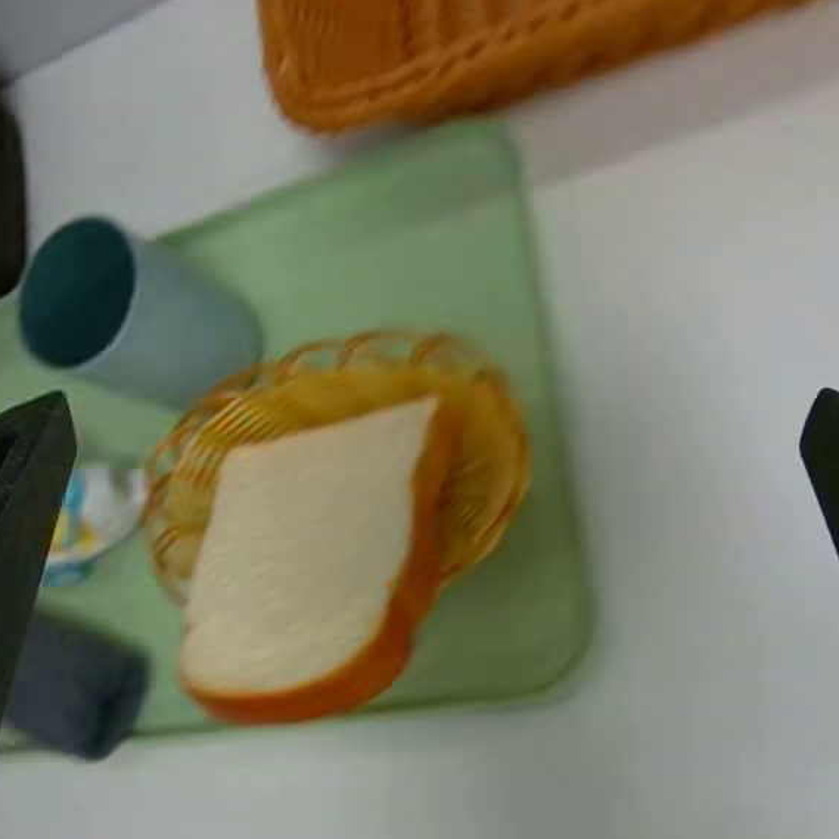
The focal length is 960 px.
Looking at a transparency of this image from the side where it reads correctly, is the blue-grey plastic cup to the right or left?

Left

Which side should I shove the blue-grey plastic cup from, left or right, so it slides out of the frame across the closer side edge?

Right

